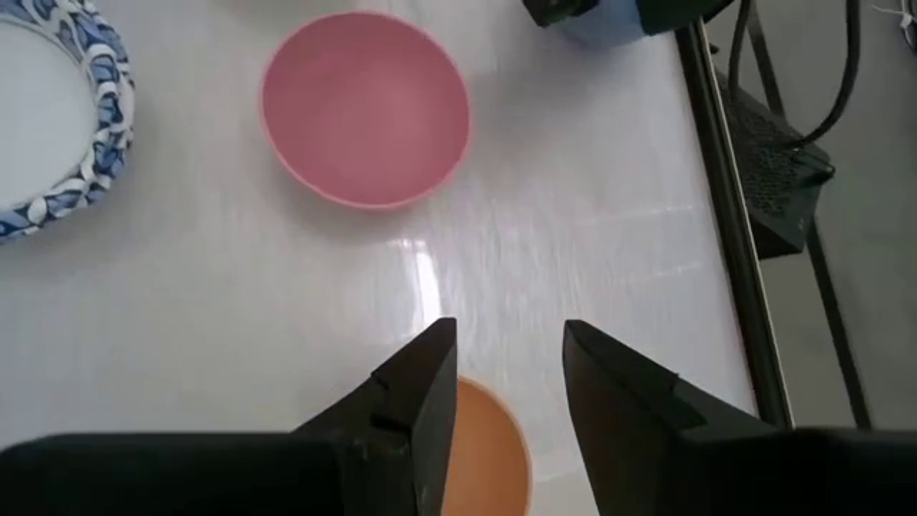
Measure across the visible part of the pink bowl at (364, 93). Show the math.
Actual size ≈ 15.5 cm
Opposite edges: (262, 111), (469, 111)
Size in the image = 469 − 262 = 207 px
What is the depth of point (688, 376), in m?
0.473
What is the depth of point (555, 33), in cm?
50.8
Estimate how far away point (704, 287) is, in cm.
50.2
